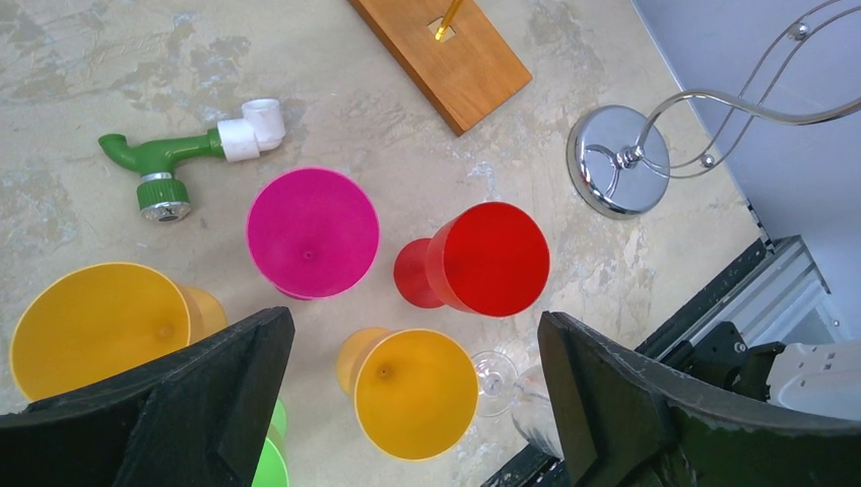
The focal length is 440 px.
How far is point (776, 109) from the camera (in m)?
0.58
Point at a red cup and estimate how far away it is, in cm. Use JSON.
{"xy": [476, 269], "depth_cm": 38.6}
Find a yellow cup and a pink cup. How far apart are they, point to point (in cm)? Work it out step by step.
Yellow cup: pixel (404, 370), depth: about 37.5 cm
Pink cup: pixel (312, 235), depth: about 36.6 cm
Gap across the image: about 13.9 cm
Depth gap = 37.5 - 36.6 = 0.9 cm
Straight-line distance = sqrt(gap across the image^2 + depth gap^2) = sqrt(13.9^2 + 0.9^2) = 13.9 cm
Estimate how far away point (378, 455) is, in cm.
42.5
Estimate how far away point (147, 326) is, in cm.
32.3
